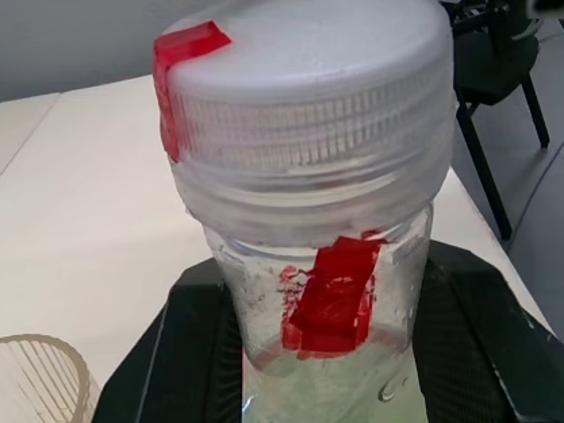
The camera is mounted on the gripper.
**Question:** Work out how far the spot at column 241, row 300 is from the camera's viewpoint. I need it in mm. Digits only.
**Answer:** 74

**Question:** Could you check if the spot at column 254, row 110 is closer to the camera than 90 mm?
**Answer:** Yes.

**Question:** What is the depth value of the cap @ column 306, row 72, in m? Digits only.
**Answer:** 0.054

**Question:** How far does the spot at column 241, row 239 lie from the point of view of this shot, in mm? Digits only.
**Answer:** 65

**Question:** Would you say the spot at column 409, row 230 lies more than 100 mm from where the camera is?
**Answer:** No.

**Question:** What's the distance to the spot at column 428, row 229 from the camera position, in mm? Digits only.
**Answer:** 72

